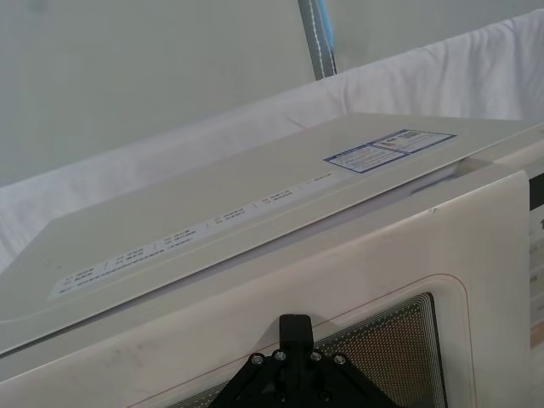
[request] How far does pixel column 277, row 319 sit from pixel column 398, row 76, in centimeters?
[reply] 51.7 centimeters
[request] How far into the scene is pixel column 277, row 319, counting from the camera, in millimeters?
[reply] 177 millimeters
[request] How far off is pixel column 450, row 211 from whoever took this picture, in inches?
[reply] 7.3 inches
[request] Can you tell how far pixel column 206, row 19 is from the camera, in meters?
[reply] 0.685 meters
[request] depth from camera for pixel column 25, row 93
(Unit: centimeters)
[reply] 63.1 centimeters
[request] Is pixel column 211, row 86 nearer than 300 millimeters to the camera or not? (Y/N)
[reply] N
